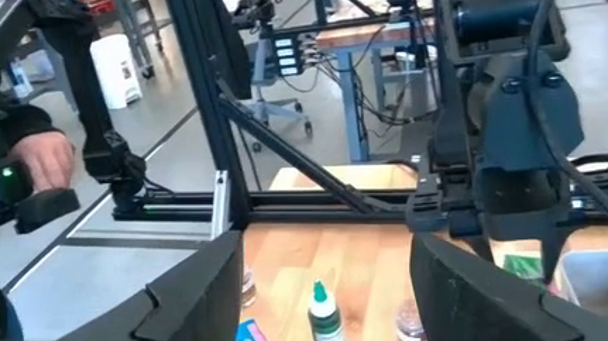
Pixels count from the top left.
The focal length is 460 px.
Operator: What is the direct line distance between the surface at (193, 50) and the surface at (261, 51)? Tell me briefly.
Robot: Best guess: 149 cm.
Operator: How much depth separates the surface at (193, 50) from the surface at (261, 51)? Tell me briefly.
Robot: 144 cm behind.
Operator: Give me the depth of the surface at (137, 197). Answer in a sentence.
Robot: That's 89 cm.
